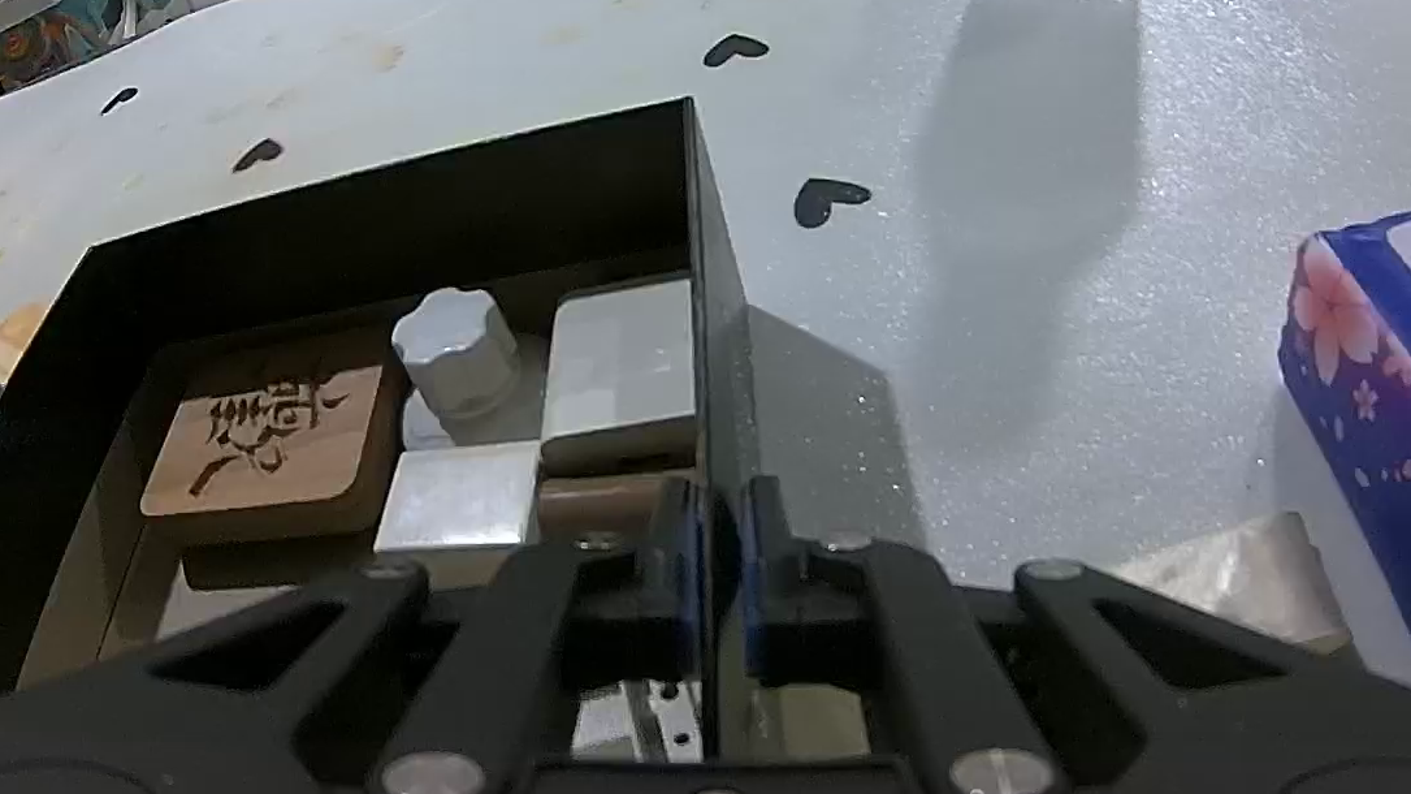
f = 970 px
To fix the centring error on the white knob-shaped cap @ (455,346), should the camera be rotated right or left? left
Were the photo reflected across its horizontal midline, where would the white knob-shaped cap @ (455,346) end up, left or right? left
